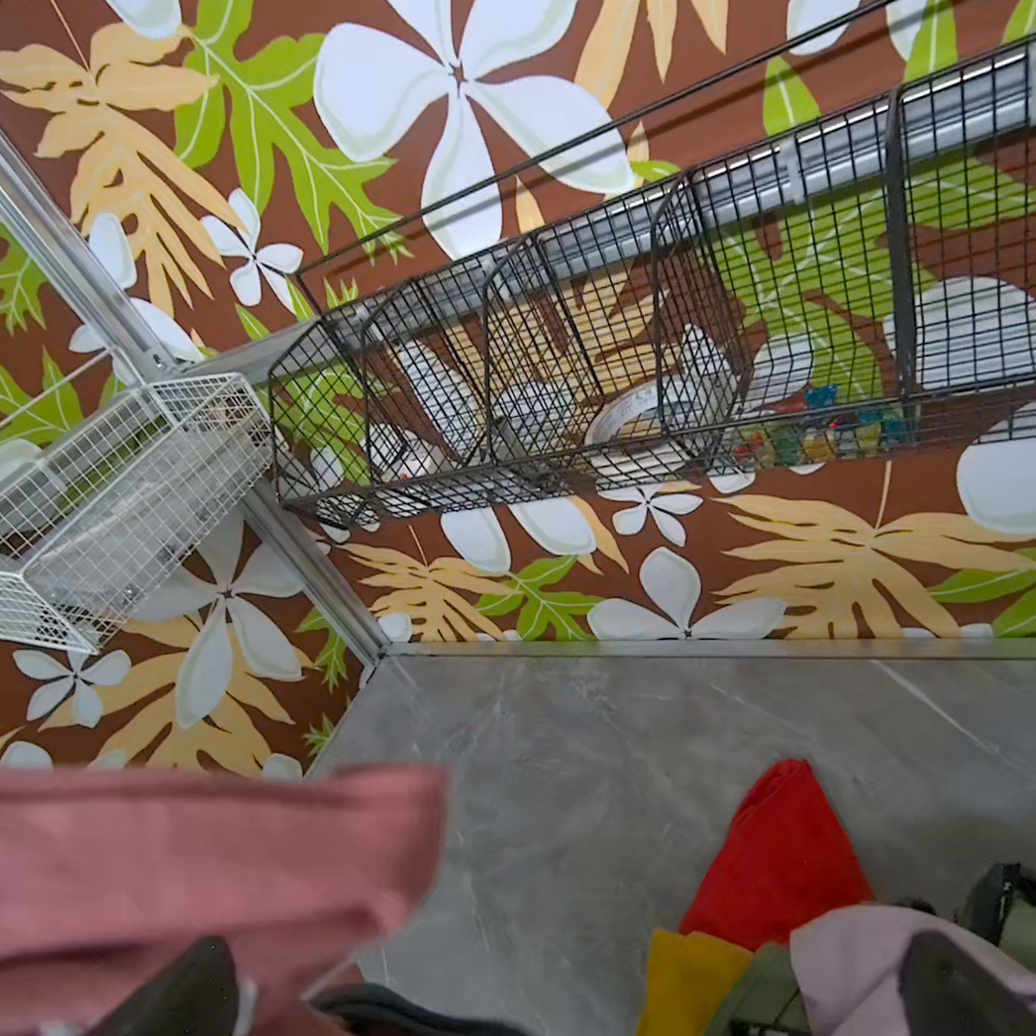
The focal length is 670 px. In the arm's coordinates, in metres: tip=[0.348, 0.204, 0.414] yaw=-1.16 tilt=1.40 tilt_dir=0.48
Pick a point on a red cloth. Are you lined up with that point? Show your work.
Red cloth: pixel (786, 873)
Spot straight below the gripper: below the image
Offset right in the image: about 0.014 m
Offset up in the image: about 0.211 m
Image right, in the arm's axes = (cos(yaw), sin(yaw)) = (cos(-1.16), sin(-1.16)) = (0.399, -0.917)
Image up, in the arm's axes = (-sin(yaw), cos(yaw)) = (0.917, 0.399)
Move = offset right * image right + offset up * image up = 0.014 * (0.399, -0.917) + 0.211 * (0.917, 0.399) = (0.199, 0.071) m
New position = tip + move = (0.348, 0.204) + (0.199, 0.071) = (0.547, 0.275) m
Distance to move = sqrt(0.199^2 + 0.071^2) = 0.211 m
Lined up (within 0.02 m)? 0.211 >= 0.02, so no
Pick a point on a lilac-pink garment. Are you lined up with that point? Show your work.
Lilac-pink garment: pixel (853, 947)
Spot straight below the gripper: below the image
Offset right in the image: about 0.041 m
Offset up in the image: about 0.121 m
Image right, in the arm's axes = (cos(yaw), sin(yaw)) = (cos(-1.16), sin(-1.16)) = (0.399, -0.917)
Image up, in the arm's axes = (-sin(yaw), cos(yaw)) = (0.917, 0.399)
Move = offset right * image right + offset up * image up = 0.041 * (0.399, -0.917) + 0.121 * (0.917, 0.399) = (0.127, 0.011) m
New position = tip + move = (0.348, 0.204) + (0.127, 0.011) = (0.475, 0.215) m
Distance to move = sqrt(0.127^2 + 0.011^2) = 0.127 m
Lined up (within 0.02 m)? 0.127 >= 0.02, so no
